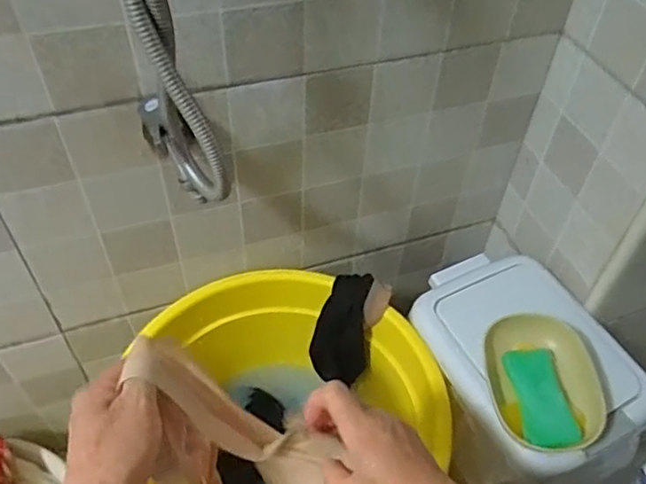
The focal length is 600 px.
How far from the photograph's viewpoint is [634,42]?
56.8 cm

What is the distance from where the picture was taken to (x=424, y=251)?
88.0cm

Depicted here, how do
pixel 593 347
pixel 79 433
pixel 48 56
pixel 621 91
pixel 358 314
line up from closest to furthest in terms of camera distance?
1. pixel 79 433
2. pixel 48 56
3. pixel 621 91
4. pixel 593 347
5. pixel 358 314

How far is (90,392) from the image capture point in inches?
15.71

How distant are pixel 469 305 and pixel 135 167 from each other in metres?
0.404

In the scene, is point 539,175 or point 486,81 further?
point 539,175

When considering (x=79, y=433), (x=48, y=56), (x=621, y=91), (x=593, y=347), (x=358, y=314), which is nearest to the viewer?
(x=79, y=433)

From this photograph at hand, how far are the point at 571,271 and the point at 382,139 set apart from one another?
29.3 cm

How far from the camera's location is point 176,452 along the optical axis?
43.1cm

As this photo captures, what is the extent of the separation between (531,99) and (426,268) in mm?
298

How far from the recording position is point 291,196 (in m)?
0.700

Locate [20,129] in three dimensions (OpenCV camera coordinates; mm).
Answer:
(-262, -97, 531)

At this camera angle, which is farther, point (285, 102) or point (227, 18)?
point (285, 102)

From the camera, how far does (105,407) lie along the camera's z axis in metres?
0.379

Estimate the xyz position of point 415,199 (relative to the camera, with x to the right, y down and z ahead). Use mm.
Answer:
(122, -56, 784)

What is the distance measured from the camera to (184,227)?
26.78 inches

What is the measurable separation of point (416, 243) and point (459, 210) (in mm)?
76

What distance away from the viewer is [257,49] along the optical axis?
0.550 m

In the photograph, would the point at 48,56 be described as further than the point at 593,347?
No

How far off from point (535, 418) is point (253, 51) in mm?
449

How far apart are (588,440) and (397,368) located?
0.753 ft

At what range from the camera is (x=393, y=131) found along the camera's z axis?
0.682 meters

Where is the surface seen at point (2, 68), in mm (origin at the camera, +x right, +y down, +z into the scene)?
(-255, -138, 487)
